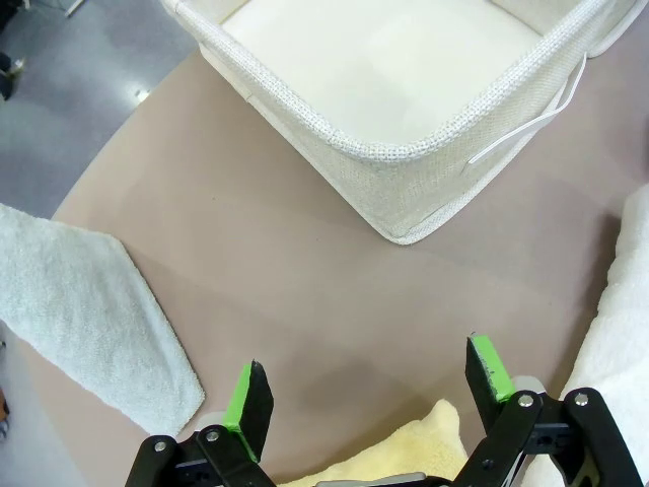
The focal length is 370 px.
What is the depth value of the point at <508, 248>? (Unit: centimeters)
I'd say 22.6 cm.
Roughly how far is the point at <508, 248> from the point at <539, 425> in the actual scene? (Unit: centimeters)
My estimate is 17.0 cm.
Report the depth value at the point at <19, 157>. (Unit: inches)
Close to 68.5 in.
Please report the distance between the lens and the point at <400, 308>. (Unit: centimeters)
Approximately 23.9 cm.
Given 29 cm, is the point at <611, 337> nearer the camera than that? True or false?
true
